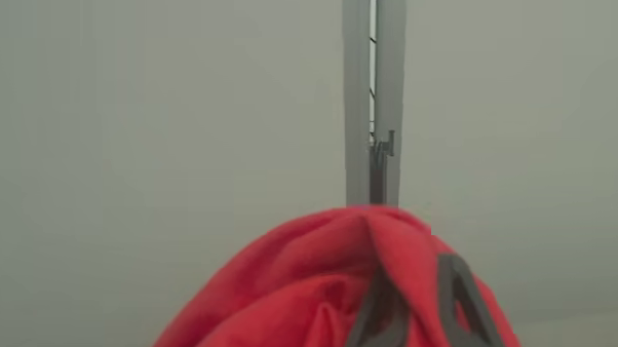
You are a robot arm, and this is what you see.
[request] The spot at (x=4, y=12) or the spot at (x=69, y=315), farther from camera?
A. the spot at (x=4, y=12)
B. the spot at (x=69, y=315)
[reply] B
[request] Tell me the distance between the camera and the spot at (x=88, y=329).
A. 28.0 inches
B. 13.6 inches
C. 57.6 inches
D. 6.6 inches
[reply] A
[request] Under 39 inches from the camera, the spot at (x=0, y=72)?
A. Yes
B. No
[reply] A
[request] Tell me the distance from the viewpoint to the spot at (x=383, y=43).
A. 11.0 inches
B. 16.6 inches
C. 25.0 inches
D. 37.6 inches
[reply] C
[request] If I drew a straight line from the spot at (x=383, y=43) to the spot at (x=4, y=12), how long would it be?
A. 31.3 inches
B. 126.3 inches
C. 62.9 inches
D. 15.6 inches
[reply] D
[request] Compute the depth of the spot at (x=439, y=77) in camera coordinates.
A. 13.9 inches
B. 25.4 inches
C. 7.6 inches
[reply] B
